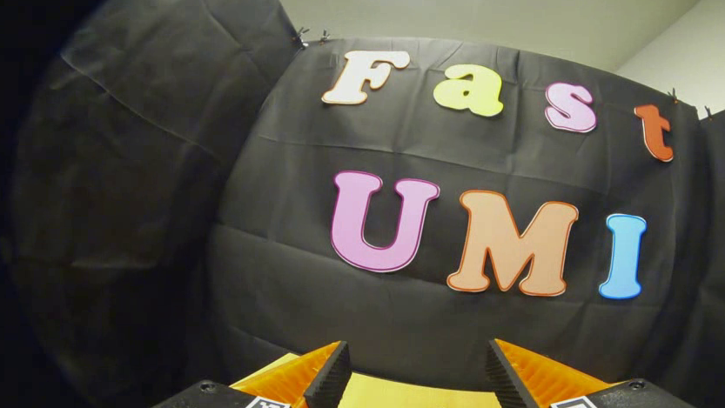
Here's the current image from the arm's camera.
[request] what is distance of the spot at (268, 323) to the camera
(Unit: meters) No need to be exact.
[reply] 0.75m
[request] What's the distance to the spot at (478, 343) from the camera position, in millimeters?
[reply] 563mm
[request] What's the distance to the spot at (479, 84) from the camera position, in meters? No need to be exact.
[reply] 0.76m
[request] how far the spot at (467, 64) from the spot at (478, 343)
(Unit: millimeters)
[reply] 988mm
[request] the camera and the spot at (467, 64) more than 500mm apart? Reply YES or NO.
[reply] YES
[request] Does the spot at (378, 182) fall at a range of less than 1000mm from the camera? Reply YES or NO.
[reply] YES
